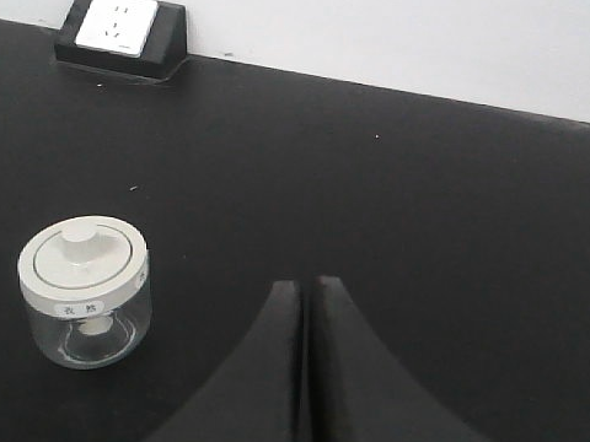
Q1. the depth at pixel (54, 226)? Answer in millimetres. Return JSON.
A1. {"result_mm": 422}

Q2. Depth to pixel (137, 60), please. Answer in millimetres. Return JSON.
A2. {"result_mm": 754}

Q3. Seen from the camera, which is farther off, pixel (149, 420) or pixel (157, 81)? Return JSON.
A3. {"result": "pixel (157, 81)"}

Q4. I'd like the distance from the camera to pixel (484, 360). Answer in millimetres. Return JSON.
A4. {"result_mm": 471}

